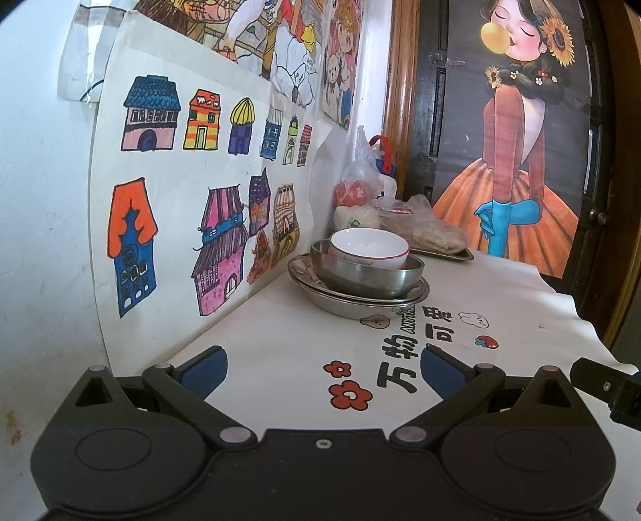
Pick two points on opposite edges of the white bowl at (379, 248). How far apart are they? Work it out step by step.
Real size ≈ 8.5 cm
Opposite edges: (330, 238), (407, 254)
Apparent size = √((407 − 330)² + (254 − 238)²) = 79 px
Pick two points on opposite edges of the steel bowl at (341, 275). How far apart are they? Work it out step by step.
Real size ≈ 11.0 cm
Opposite edges: (312, 262), (417, 281)
Apparent size = √((417 − 312)² + (281 − 262)²) = 107 px
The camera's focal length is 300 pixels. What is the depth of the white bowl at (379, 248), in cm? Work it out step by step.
Distance = focal length × real size / apparent size = 300 × 8.5 / 79 = 32.3 cm
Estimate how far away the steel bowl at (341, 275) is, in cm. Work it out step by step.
Distance = focal length × real size / apparent size = 300 × 11.0 / 107 = 30.8 cm
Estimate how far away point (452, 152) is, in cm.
85.9
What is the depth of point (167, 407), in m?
0.067
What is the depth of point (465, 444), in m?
0.052
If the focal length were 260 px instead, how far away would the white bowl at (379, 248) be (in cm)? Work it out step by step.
Distance = focal length × real size / apparent size = 260 × 8.5 / 79 = 28.0 cm
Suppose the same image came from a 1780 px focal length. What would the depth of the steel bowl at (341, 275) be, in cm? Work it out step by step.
Distance = focal length × real size / apparent size = 1780 × 11.0 / 107 = 183.0 cm
